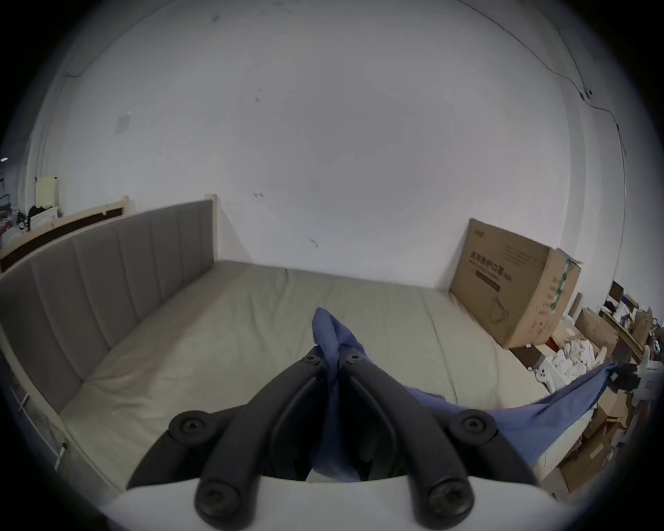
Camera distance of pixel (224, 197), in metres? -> Somewhere near 0.971 metres.
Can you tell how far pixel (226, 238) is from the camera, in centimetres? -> Pixel (226, 238) sits about 105.6 centimetres away.
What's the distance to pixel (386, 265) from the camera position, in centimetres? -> 113.5 centimetres, roughly.
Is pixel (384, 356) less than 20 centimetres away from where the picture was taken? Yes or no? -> no
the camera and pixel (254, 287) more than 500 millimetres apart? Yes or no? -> yes
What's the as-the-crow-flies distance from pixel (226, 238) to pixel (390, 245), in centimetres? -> My estimate is 96.1 centimetres.
